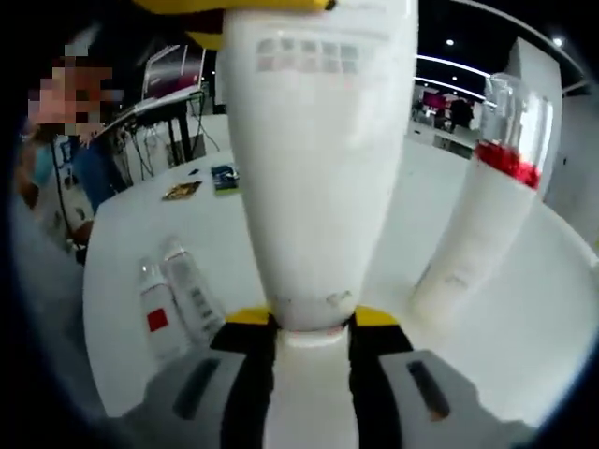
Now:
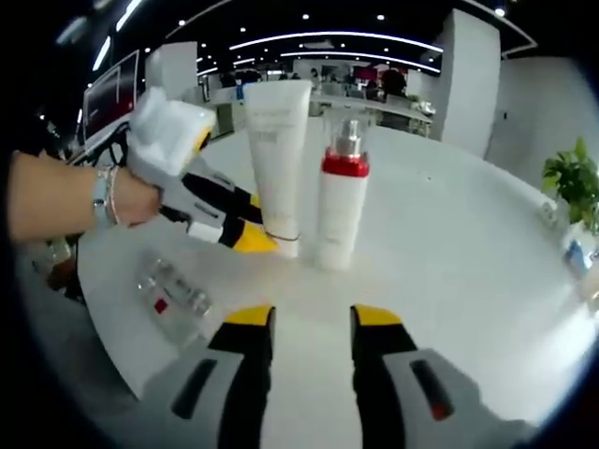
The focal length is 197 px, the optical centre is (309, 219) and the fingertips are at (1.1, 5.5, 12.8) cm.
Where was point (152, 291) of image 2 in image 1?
[154, 290]
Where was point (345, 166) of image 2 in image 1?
[512, 163]
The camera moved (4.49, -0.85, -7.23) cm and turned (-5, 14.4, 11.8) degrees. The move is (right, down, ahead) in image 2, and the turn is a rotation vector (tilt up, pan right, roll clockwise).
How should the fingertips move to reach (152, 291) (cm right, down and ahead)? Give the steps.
In image 1: (154, 290)
Lens distortion: too large to triangulate
Estimated depth ≈ 14.8 cm
Right of the camera ≈ -16.7 cm
Down from the camera ≈ 7.6 cm
From the fingertips = (right, down, depth) − fingertips = (-16.7, 7.6, 14.8) − (1.1, 5.5, 12.8) = (-17.8, 2.1, 2.0) cm
Is that point where the fingertips would close? no
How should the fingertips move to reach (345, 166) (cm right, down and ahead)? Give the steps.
In image 1: (512, 163)
Lens distortion: too large to triangulate
Estimated depth ≈ 13.8 cm
Right of the camera ≈ 2.7 cm
Down from the camera ≈ -3.9 cm
From the fingertips = (right, down, depth) − fingertips = (2.7, -3.9, 13.8) − (1.1, 5.5, 12.8) = (1.6, -9.4, 1.0) cm
Is that point where the fingertips would close? no
